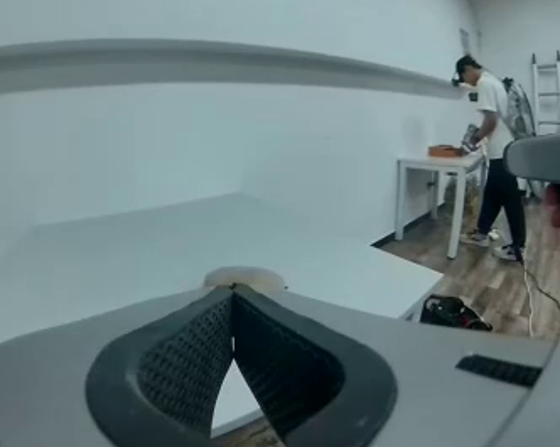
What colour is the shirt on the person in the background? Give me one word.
White

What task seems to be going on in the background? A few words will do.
Handling something at a table

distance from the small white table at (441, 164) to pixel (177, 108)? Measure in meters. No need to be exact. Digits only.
2.0

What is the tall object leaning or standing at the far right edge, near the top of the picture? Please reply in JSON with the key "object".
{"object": "ladder"}

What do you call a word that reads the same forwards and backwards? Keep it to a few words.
A palindrome

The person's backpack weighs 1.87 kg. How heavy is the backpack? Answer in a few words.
1.87 kg

